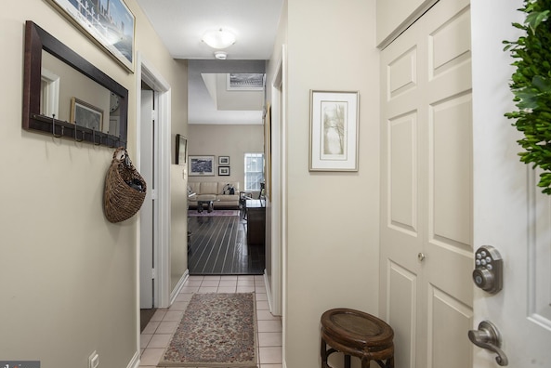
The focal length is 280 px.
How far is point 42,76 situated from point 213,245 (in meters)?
4.35

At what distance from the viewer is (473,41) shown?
0.79m

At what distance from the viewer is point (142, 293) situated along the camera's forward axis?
106 inches

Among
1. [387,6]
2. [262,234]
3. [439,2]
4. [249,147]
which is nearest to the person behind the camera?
[439,2]

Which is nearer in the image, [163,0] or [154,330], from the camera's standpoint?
[163,0]

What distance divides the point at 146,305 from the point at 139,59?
221 centimetres

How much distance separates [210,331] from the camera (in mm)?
2353

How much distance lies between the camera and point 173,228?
2.89m

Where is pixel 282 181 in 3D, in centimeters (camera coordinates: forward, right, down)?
(186, 5, -2)

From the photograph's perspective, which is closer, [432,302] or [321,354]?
[432,302]

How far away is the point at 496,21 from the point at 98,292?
1889 mm

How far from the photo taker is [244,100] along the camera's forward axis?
23.5 feet

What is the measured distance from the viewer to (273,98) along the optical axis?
2.52 m

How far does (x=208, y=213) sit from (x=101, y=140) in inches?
294

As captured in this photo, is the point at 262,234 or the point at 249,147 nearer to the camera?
the point at 262,234

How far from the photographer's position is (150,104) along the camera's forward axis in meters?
2.59

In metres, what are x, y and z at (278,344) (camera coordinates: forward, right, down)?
(2.20, 0.02, 1.25)

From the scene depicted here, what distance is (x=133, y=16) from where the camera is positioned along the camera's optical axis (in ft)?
5.93

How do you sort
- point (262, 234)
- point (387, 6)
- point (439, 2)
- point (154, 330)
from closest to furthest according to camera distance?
point (439, 2) → point (387, 6) → point (154, 330) → point (262, 234)

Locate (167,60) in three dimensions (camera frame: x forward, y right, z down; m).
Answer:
(2.65, -1.02, -1.16)

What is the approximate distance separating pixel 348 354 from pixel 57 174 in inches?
58.7

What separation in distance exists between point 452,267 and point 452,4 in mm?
1038

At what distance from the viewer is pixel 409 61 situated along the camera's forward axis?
4.58 ft
